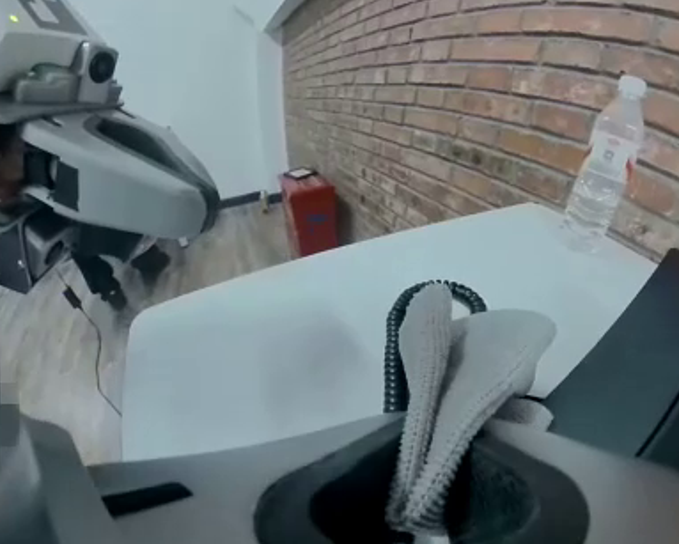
i need the depth for the surface at (442,381)
I need it in millimeters. Roughly is fine. 90 millimetres
i need the depth for the cloth at (445,380)
I need it in millimeters. Roughly is fine. 90 millimetres
i need the depth for the surface at (401,222)
I need it in millimeters. Roughly is fine. 896 millimetres
i need the depth for the surface at (616,394)
I need it in millimeters. Roughly is fine. 69 millimetres
i need the depth for the surface at (364,390)
I need it in millimeters. Roughly is fine. 160 millimetres
i need the depth for the surface at (422,429)
I need it in millimeters. Roughly is fine. 74 millimetres
how far apart the cloth at (445,380) and the surface at (422,429)
I need it in millimeters. Roughly is fine. 24 millimetres
Which of the surface at (217,353) and the surface at (357,291) is at the front, depth-wise? the surface at (217,353)
